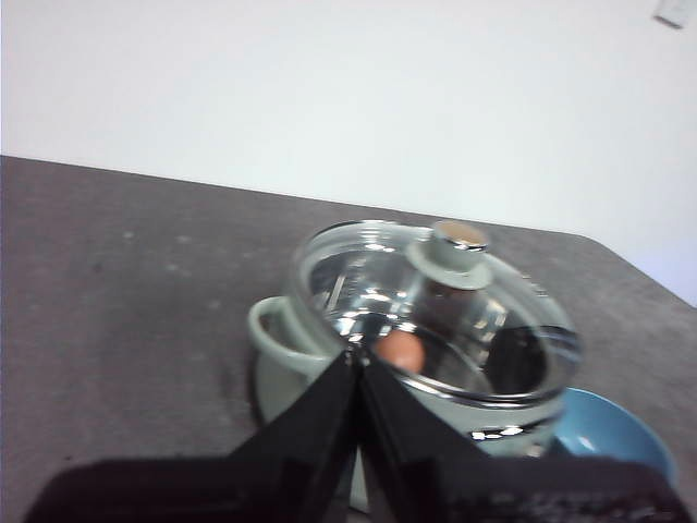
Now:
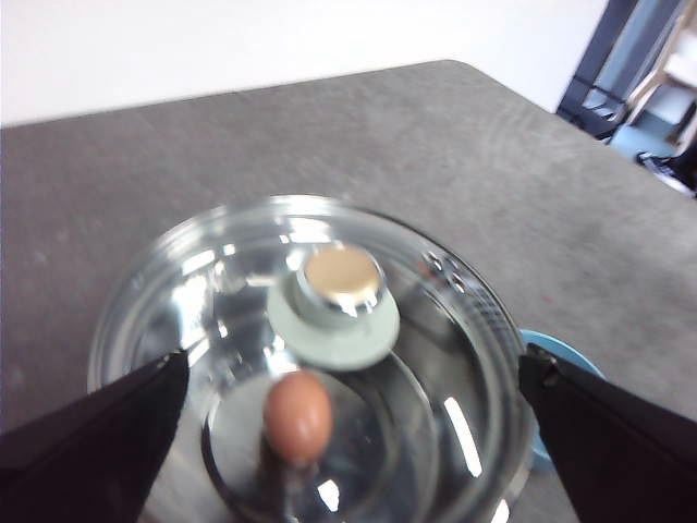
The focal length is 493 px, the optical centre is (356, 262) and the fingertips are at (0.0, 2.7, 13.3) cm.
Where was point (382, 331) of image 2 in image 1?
[477, 279]
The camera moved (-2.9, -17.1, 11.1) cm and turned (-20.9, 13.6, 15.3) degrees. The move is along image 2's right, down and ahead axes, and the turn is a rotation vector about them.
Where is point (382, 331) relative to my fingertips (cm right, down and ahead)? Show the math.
Same point in image 1: (477, 279)
Lens distortion: small
Without the rotation = (477, 279) rotated by (20.9, -13.6, -15.3) degrees = (337, 78)
Shift in y = 78 - 331 = -253 px
Pixels from centre = 78 - 262 = -184 px
Depth = (focal length * move down - pixels from centre * move ahead) / shift = (493 * (-17.1) - (-184) * 11.1) / (-253) = (-8430.3 - (-2042.4)) / (-253) = -6387.9 / (-253) = 25.2 cm
Right of the camera = (x - centre x) * depth / focal length = (382 - 356) * 25.2 / 493 = 1.3 cm
Down from the camera = (y - centre y) * depth / focal length = (331 - 262) * 25.2 / 493 = 3.5 cm
From the fingertips = (right, down, depth) - fingertips = (1.3, 3.5, 25.2) - (0.0, 2.7, 13.3) = (1.3, 0.8, 11.9) cm
Between the fingers? no
